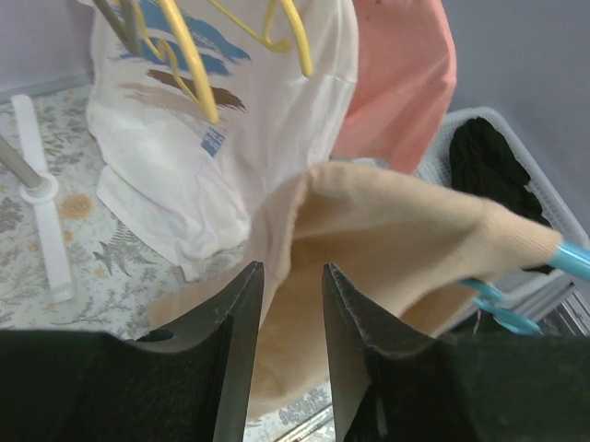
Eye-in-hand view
How do pixel <486, 215> and pixel <183, 291> compare, which is closer to the camera?
pixel <486, 215>

Compare the depth of pixel <350, 128> and pixel <502, 266>. Which is farther?
pixel <350, 128>

Pixel <112, 64> is how far from the camera in inches? Number only.
21.5

At what distance from the camera does pixel <27, 138> appear in inches? Number only.
23.2

Please report the distance between the lens and pixel <374, 127>. Measure in inches. Number only.
20.2

Please determine how far apart pixel <502, 266> and pixel <27, 138> are. Measure in inches. Number only.
28.0

Estimate the real-world distance between pixel <183, 291> and pixel <486, 215>. Measure in inches. Number only.
19.9

